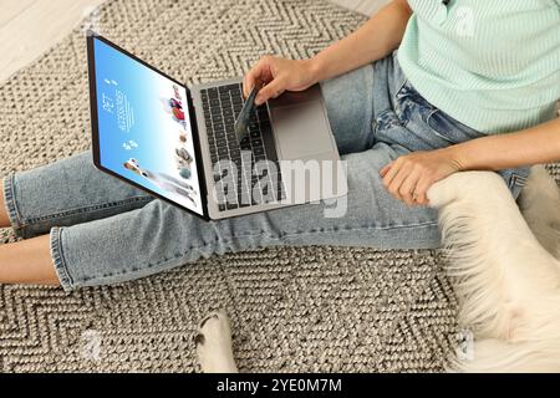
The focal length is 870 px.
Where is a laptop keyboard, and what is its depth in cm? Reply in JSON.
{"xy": [242, 152], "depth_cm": 126.3}
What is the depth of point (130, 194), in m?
1.299
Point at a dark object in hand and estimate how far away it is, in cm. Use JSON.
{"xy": [245, 116], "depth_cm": 126.0}
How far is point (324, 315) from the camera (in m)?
1.352
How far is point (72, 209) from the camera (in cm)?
129.0
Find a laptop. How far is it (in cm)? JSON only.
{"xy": [207, 139], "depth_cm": 128.1}
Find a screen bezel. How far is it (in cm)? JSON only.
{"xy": [97, 126], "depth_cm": 115.2}
